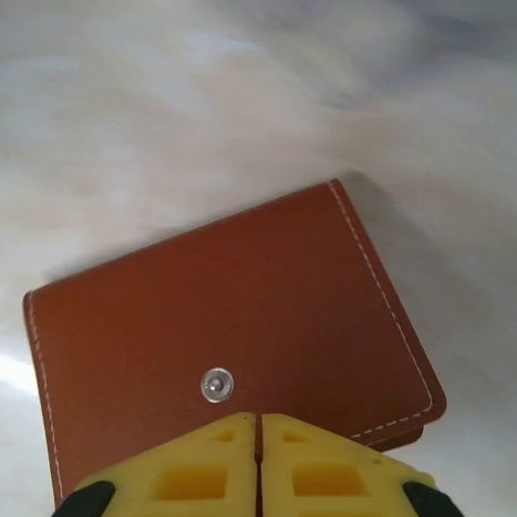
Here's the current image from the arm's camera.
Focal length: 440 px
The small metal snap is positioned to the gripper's left.
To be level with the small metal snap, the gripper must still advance 0.8 inches.
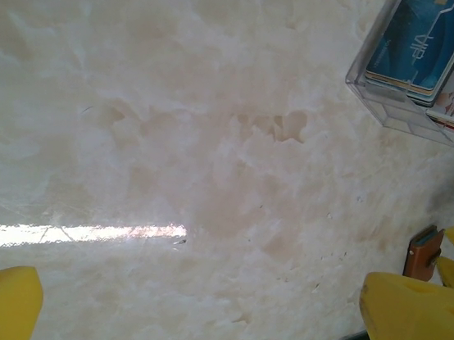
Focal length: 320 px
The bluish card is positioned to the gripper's right.
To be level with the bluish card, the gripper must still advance 8.5 inches.
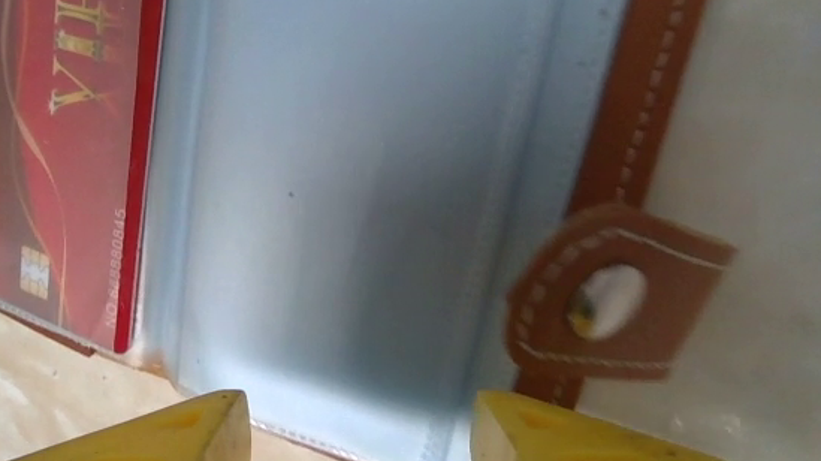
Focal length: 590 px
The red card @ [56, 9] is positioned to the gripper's left.
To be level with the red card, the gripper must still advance 1.9 inches.
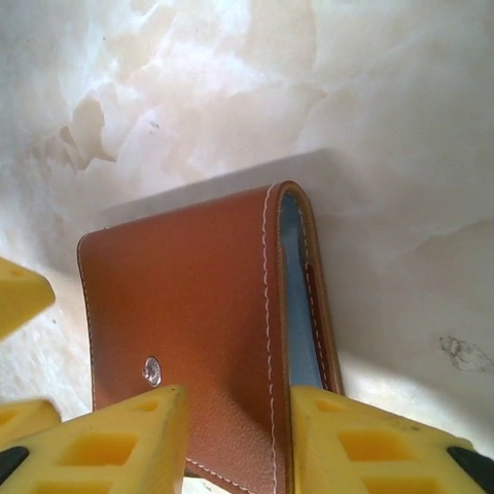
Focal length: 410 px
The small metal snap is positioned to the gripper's left.
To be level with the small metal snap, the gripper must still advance 1.2 inches.
